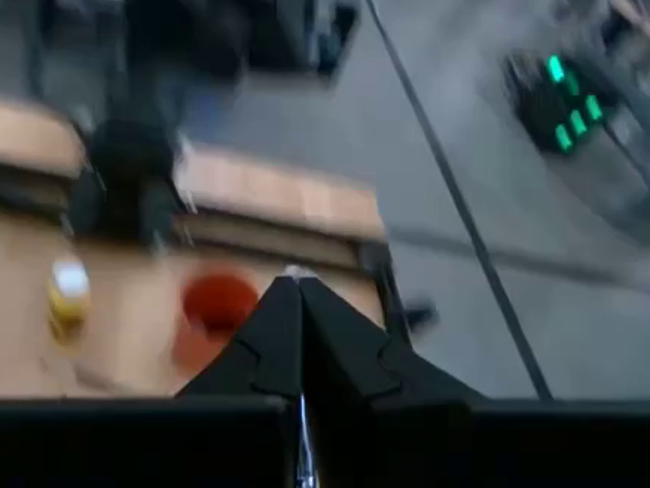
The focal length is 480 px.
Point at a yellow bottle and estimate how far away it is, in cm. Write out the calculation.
Location: (70, 296)
Opposite edges: (49, 300), (89, 300)
Apparent span = 89 - 49 = 40 px
Real span ≈ 3.4 cm
Depth = focal length · real span / apparent span = 480 · 3.4 / 40 = 40.8 cm
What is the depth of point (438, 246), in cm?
215.0
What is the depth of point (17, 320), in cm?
48.4
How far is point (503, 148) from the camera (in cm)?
299.3
